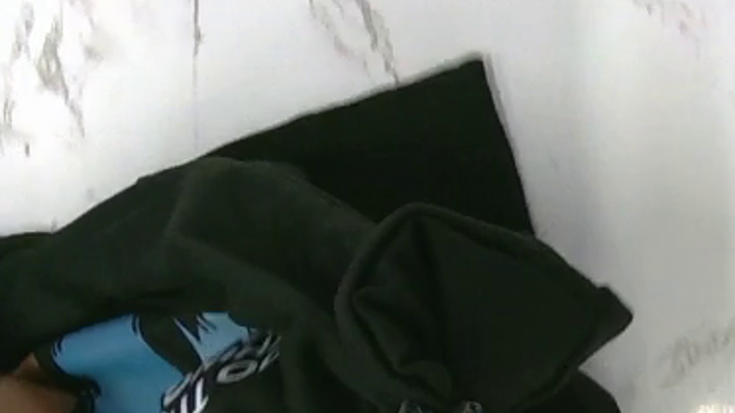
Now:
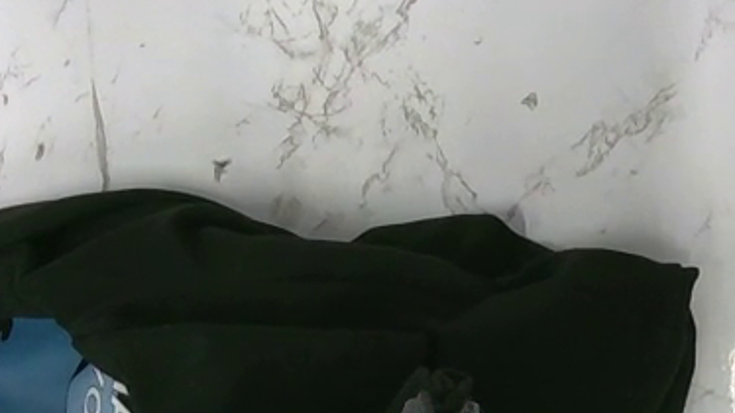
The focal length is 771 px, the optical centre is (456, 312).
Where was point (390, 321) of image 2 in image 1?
out of view
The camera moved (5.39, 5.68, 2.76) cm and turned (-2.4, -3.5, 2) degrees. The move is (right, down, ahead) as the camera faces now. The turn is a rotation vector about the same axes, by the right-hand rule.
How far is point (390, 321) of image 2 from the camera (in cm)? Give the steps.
Same point in image 1: out of view, so can't triangulate
Estimated depth: about 24.1 cm
